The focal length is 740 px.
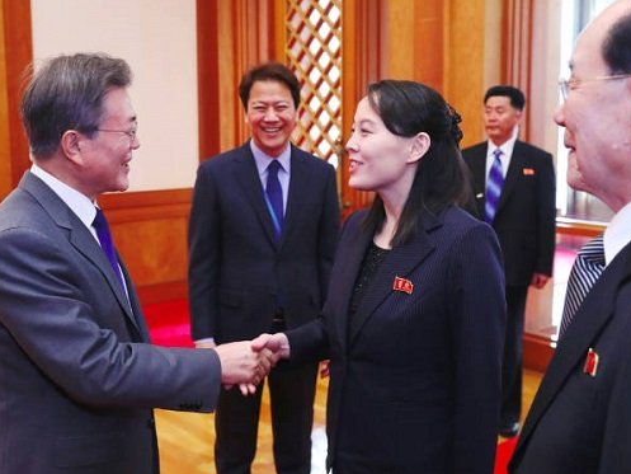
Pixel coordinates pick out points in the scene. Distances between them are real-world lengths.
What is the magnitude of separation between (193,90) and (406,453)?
500 cm

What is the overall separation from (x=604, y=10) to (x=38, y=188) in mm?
1121

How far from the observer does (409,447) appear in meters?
1.60

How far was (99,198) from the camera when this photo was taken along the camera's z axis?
537 cm

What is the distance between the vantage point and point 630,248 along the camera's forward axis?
2.78 ft

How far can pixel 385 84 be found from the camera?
177 centimetres

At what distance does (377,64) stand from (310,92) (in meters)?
0.69

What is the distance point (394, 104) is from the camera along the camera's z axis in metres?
1.74

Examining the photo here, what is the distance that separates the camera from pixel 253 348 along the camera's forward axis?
1897 millimetres

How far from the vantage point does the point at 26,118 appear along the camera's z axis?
1.54 m

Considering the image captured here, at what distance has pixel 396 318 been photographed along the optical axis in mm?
1611

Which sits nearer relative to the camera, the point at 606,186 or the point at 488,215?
the point at 606,186

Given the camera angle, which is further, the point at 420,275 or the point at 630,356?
the point at 420,275

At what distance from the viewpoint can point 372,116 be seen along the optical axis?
1.76 meters

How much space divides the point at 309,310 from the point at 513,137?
171 centimetres

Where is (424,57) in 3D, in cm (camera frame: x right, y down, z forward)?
(67, -109, 450)

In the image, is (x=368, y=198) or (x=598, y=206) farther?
(x=598, y=206)

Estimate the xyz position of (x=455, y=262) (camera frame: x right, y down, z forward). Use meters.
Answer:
(0.30, 0.06, 1.60)

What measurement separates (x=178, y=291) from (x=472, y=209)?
453 centimetres

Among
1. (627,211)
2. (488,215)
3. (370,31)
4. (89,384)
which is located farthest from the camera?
(370,31)

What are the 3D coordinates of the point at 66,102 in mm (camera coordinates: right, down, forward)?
(-510, -276, 1518)

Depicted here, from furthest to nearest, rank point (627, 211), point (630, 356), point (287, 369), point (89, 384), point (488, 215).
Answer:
point (488, 215) → point (287, 369) → point (89, 384) → point (627, 211) → point (630, 356)

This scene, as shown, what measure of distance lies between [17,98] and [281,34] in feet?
6.92
